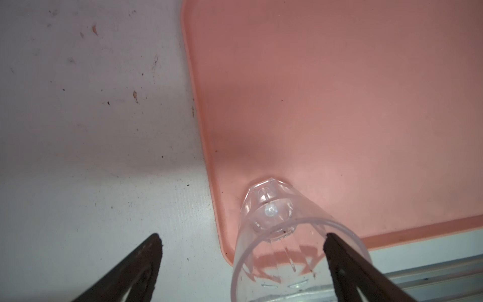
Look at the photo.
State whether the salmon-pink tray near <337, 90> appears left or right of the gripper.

Right

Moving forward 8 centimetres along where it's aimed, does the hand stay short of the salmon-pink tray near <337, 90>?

Yes

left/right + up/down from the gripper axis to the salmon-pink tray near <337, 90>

Right by 9.6 centimetres / up by 6.0 centimetres

